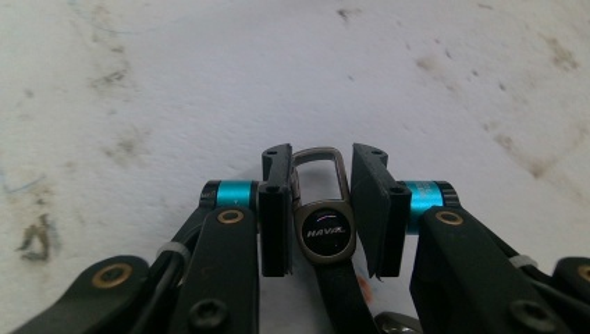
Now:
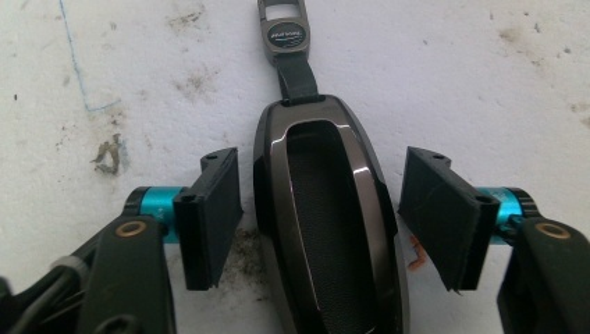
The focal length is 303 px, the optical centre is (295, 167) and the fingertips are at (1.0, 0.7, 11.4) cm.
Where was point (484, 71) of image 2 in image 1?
[407, 101]
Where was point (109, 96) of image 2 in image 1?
[31, 173]
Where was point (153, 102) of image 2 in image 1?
[82, 173]
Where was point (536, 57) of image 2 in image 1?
[450, 82]
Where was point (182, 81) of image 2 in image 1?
[112, 146]
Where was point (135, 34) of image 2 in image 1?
[55, 100]
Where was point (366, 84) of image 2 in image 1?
[300, 127]
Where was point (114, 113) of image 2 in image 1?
[39, 191]
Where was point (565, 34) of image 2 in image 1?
[472, 57]
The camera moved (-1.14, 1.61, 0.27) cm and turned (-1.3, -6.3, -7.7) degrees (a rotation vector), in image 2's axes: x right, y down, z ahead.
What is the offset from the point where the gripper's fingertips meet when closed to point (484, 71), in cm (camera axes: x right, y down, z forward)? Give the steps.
In image 1: (407, 101)
Lens distortion: small
Corrected for the turn = (407, 101) rotated by (1.3, 6.3, 7.7) degrees = (456, 109)
Disparity in y = 109 - 71 = 38 px
Pixels from centre = 109 - 167 = -58 px
Depth = (focal length · move down - pixels from centre · move ahead) / disparity = (303 · 1.61 - (-58) · 0.27) / 38 = (487.83 - (-15.66)) / 38 = 503.49 / 38 = 13.2 cm
Right of the camera = (x - centre x) · depth / focal length = (484 - 295) · 13.2 / 303 = 8.2 cm
Down from the camera = (y - centre y) · depth / focal length = (71 - 167) · 13.2 / 303 = -4.2 cm
From the fingertips = (right, down, depth) - fingertips = (8.2, -4.2, 13.2) - (1.0, 0.7, 11.4) = (7.2, -4.9, 1.8) cm
Would closing now pinch that exact spot? no
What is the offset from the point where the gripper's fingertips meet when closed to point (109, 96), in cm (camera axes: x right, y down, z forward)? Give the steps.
In image 1: (31, 173)
Lens distortion: small
Corrected for the turn = (31, 173) rotated by (1.3, 6.3, 7.7) degrees = (86, 135)
Disparity in y = 135 - 96 = 39 px
Pixels from centre = 135 - 167 = -32 px
Depth = (focal length · move down - pixels from centre · move ahead) / disparity = (303 · 1.61 - (-32) · 0.27) / 39 = (487.83 - (-8.64)) / 39 = 496.47 / 39 = 12.7 cm
Right of the camera = (x - centre x) · depth / focal length = (109 - 295) · 12.7 / 303 = -7.8 cm
Down from the camera = (y - centre y) · depth / focal length = (96 - 167) · 12.7 / 303 = -3.0 cm
From the fingertips = (right, down, depth) - fingertips = (-7.8, -3.0, 12.7) - (1.0, 0.7, 11.4) = (-8.8, -3.7, 1.3) cm
Would closing now pinch that exact spot? no
